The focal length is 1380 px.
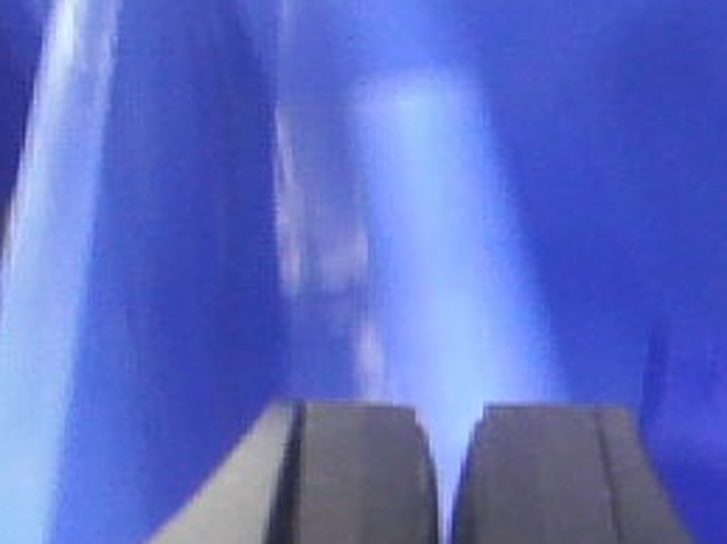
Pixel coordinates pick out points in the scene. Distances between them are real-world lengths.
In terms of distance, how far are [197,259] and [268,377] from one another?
0.070 m

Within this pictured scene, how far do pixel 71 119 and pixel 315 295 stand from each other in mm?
198

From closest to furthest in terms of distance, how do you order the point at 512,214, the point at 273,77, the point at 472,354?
the point at 472,354 < the point at 512,214 < the point at 273,77

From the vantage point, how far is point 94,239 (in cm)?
32.1

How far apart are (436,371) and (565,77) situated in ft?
0.607

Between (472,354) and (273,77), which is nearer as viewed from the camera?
(472,354)

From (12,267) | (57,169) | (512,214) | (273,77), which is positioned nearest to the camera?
(12,267)

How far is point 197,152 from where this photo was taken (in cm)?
48.4

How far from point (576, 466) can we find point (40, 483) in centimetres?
17.3

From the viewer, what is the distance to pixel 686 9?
60.7cm

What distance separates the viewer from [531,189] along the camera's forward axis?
56.8 cm

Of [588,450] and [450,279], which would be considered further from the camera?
[450,279]

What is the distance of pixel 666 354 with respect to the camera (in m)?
0.392

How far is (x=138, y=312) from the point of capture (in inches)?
13.91

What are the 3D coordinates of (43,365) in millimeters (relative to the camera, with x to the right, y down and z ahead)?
(-65, 19, 287)

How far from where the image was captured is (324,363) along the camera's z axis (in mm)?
510

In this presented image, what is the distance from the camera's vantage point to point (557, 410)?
119 mm

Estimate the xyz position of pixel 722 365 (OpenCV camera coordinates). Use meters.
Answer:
(0.099, 0.026, 0.383)

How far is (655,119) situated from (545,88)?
0.173ft

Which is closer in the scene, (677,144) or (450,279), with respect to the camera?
(450,279)

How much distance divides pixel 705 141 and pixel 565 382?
148 millimetres

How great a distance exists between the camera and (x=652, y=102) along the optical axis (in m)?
0.602

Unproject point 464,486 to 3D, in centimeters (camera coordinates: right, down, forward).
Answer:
(0.8, 1.7, 11.0)
